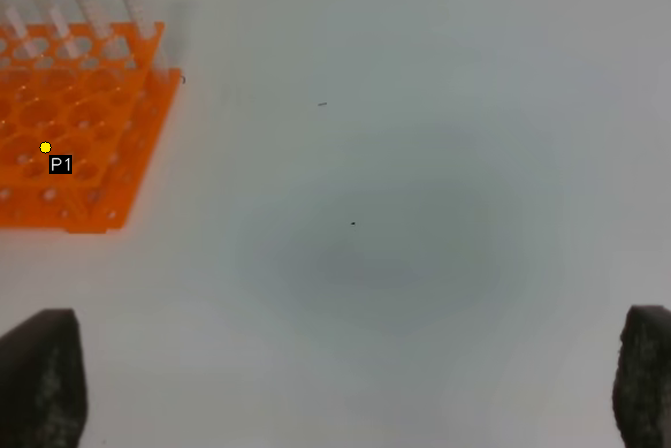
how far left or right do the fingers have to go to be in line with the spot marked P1 18.9 centimeters left
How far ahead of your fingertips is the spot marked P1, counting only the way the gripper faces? around 34.2 centimeters
